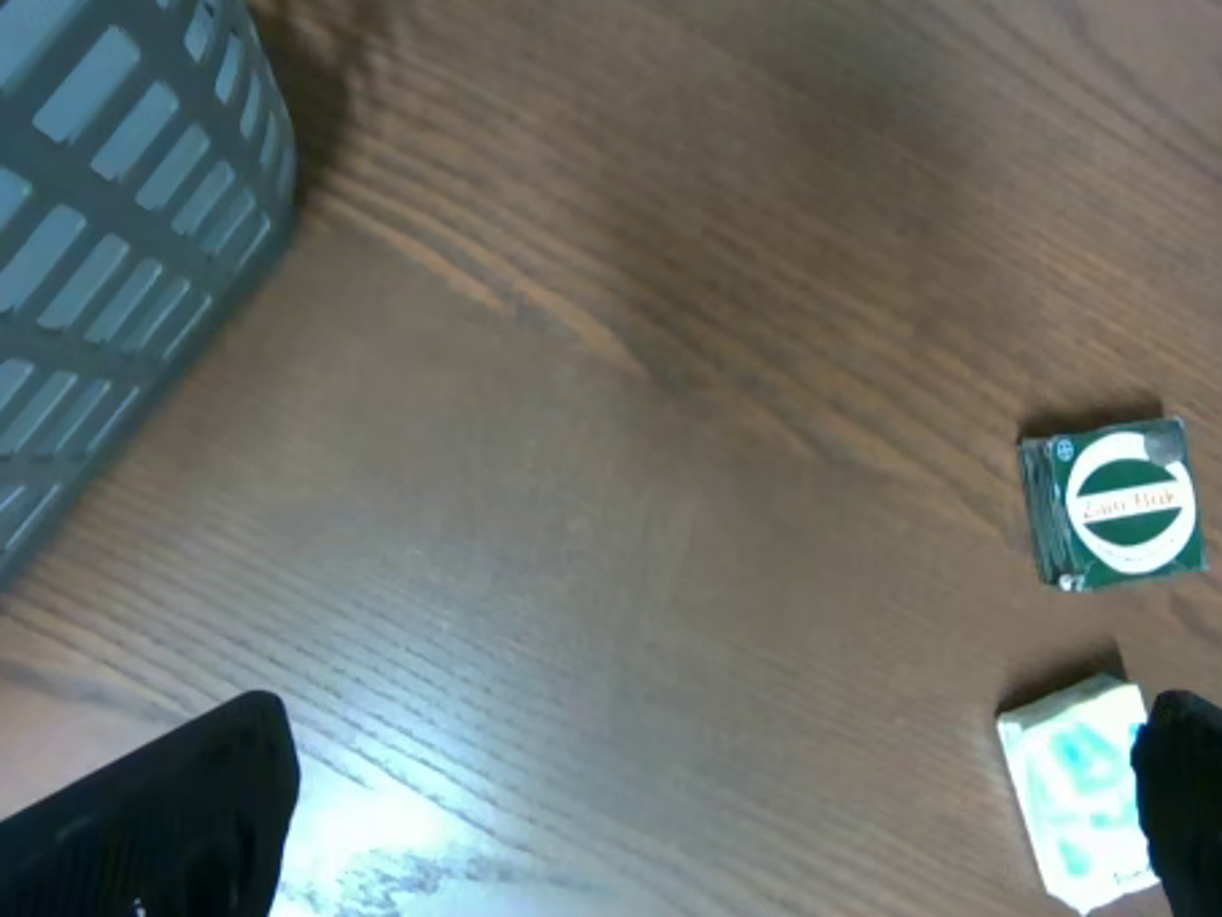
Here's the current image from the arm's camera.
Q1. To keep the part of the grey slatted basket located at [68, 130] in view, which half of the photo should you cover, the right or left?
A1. right

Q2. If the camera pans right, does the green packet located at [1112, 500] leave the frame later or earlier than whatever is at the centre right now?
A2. later

